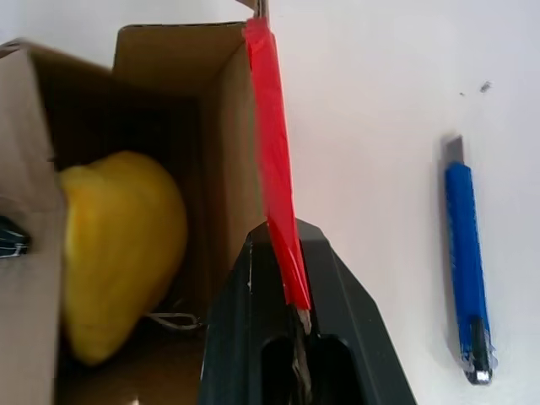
The true length of the blue cutter at pixel (467, 269), not its pixel size, is 0.124 metres.
